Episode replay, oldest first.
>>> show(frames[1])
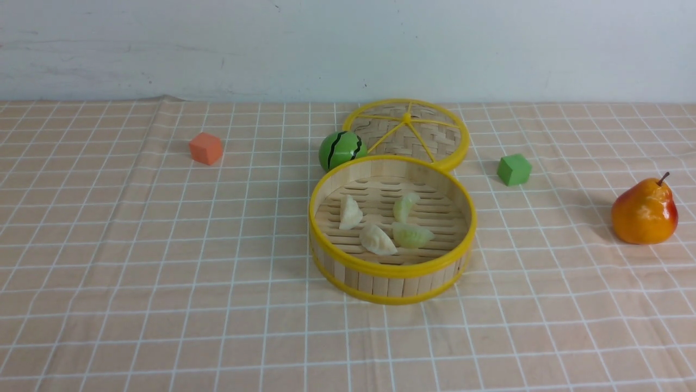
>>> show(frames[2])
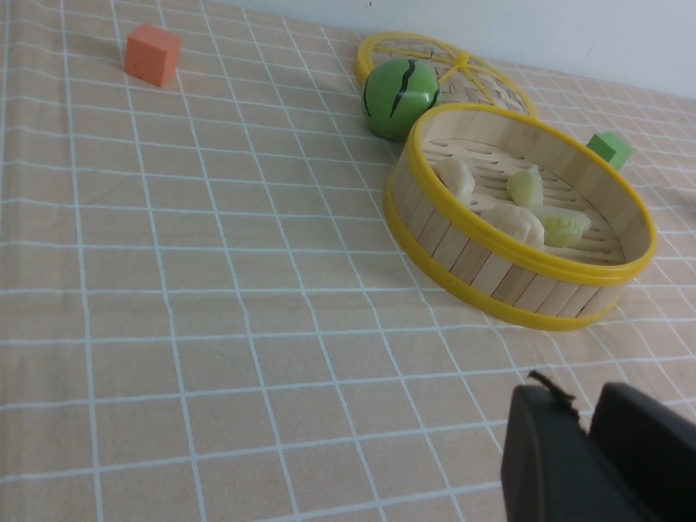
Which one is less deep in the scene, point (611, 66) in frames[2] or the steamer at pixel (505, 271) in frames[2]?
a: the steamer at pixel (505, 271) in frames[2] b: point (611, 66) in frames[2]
a: the steamer at pixel (505, 271) in frames[2]
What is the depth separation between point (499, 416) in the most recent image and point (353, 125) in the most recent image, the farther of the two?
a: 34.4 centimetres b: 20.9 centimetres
b: 20.9 centimetres
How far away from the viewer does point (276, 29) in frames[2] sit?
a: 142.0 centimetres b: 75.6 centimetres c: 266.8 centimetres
b: 75.6 centimetres
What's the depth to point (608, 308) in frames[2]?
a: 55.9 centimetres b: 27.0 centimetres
a: 55.9 centimetres
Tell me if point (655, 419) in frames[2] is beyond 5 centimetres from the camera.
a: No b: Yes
b: Yes
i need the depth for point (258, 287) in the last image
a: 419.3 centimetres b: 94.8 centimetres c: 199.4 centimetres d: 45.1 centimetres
d: 45.1 centimetres
